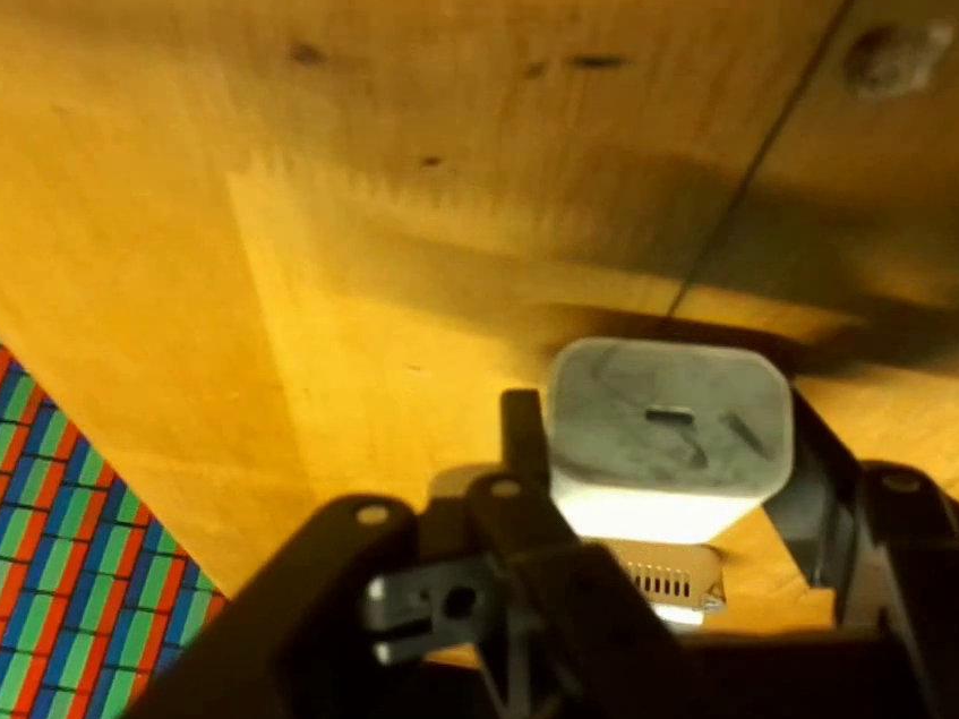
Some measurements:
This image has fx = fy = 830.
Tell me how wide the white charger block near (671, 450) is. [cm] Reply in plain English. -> My estimate is 4.2 cm.
